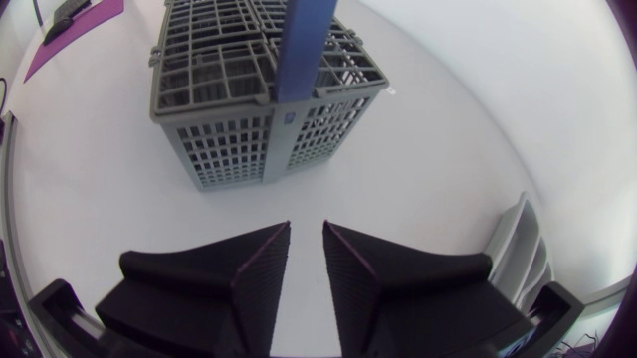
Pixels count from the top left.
**Question:** Who is nearer to the camera, point [377, 215] or point [475, 143]?
**Answer:** point [377, 215]

**Question:** Seen from the camera, which is farther off, point [210, 169] or point [200, 34]?
**Answer:** point [210, 169]

**Question:** How far is point [253, 21] from where the picture was taken (mm)?
**Answer:** 141

